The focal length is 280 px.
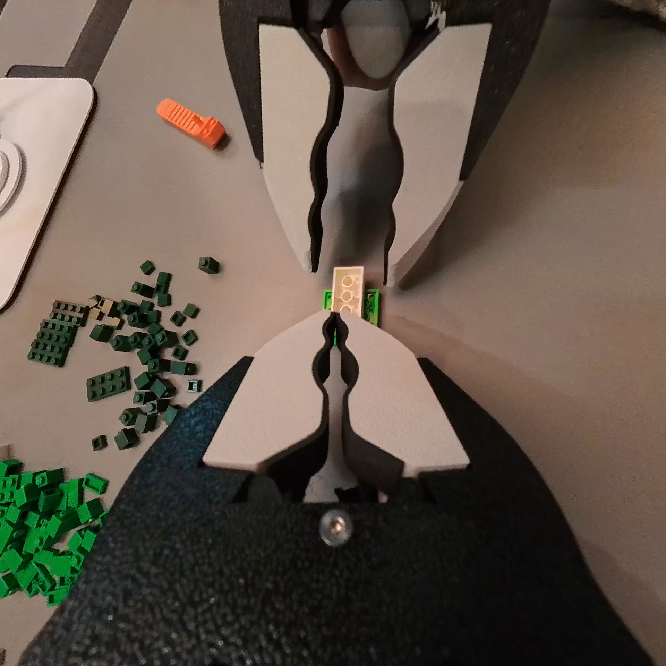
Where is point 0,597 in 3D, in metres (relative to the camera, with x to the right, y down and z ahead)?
(-0.206, 0.163, 0.173)

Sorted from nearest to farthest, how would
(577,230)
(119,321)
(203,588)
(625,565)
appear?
(203,588), (625,565), (577,230), (119,321)

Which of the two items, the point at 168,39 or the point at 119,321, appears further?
the point at 168,39

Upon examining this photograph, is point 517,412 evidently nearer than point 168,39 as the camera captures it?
Yes

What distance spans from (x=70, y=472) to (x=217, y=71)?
31.3 cm

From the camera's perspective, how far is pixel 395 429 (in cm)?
7.2

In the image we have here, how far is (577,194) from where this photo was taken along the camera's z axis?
146mm

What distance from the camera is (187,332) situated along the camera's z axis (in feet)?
0.59

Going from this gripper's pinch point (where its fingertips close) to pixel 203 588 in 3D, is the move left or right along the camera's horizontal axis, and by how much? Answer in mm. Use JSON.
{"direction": "left", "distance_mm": 20}

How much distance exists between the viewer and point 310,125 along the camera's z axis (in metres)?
0.11

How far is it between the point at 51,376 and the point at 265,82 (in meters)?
0.24

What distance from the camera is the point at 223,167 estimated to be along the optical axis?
20.3 cm

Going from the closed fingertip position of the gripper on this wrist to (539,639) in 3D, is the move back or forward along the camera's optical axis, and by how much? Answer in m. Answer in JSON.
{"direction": "back", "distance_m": 0.106}

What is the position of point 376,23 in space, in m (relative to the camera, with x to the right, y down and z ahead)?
(0.016, -0.111, 0.100)

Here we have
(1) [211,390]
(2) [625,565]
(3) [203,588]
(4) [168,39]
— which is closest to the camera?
(3) [203,588]

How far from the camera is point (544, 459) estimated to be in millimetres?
129

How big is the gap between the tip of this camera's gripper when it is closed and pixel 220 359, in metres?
0.08

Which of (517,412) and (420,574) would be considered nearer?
(420,574)

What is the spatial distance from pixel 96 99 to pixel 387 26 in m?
0.29

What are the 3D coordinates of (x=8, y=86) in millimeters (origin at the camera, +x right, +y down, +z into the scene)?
(-321, -243, 276)

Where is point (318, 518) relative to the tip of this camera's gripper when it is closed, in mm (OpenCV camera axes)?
(-3, 43, -93)

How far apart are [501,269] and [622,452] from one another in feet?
0.32

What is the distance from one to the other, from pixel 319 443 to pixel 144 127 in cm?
29.3

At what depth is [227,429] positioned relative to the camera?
0.233 feet

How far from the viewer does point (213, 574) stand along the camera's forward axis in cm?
4.4

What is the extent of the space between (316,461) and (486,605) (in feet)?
0.14

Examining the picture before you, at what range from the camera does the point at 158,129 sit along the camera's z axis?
225 mm
